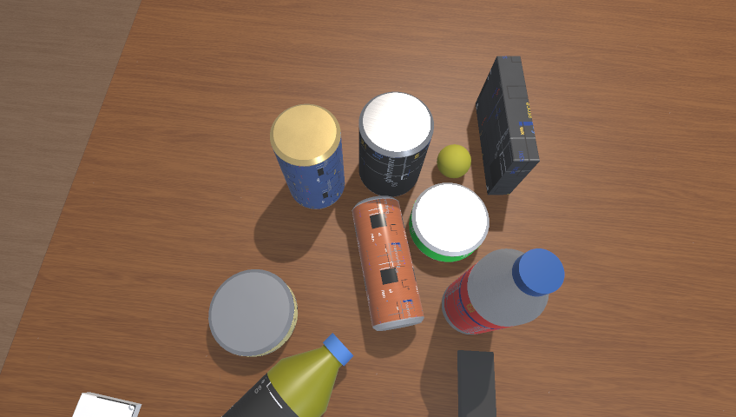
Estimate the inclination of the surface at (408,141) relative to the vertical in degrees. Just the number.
90
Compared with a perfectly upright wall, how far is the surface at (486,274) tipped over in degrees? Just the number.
24
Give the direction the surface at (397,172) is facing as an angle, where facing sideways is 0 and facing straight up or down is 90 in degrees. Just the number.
0
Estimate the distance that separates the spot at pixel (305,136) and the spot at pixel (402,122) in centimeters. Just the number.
9
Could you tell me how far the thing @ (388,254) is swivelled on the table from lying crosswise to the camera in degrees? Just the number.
80
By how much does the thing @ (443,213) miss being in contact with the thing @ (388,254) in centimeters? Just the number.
1
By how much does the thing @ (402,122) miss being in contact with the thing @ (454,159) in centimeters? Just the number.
2
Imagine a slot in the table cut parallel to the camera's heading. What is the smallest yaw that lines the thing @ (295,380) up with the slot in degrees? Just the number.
42
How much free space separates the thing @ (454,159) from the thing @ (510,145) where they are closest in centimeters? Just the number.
2
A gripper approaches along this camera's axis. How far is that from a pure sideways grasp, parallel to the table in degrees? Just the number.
70
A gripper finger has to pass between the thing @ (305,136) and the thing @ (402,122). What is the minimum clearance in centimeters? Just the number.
2
